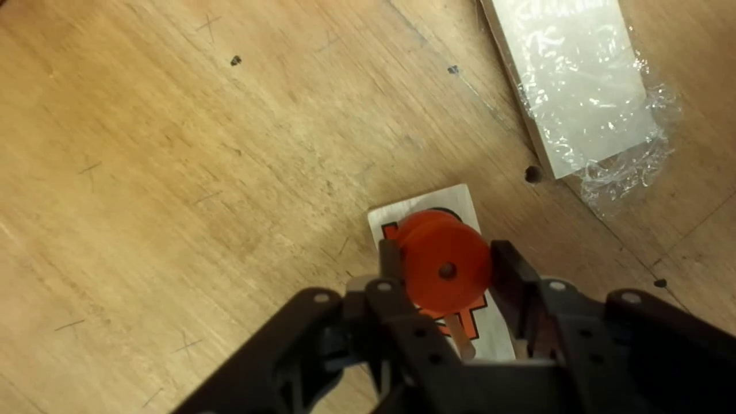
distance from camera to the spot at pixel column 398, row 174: 22.5 centimeters
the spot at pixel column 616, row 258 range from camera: 22.6 centimeters
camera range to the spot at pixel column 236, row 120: 22.5 centimeters
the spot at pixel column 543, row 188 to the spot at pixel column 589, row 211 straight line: 2.7 centimeters
